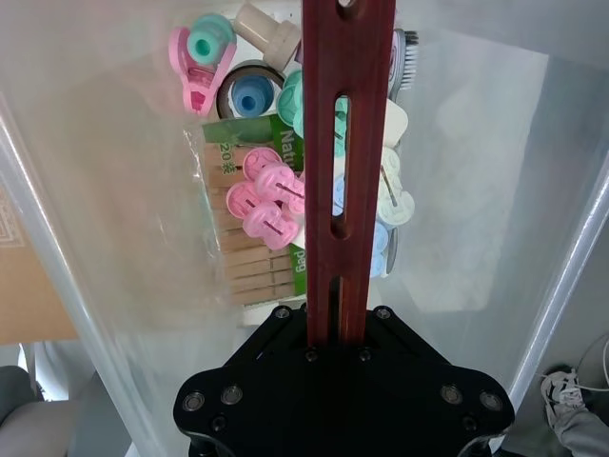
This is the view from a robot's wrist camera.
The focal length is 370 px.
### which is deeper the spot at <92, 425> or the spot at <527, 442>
The spot at <527, 442>.

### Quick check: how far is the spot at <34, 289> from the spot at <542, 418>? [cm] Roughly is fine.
~167 cm.

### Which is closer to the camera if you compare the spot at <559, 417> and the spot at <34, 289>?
The spot at <34, 289>.

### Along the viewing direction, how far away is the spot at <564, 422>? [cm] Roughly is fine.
~129 cm.

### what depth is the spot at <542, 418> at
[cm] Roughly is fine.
~139 cm.

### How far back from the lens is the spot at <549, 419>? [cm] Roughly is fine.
~136 cm.

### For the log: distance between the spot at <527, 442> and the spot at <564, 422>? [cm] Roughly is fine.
~22 cm.

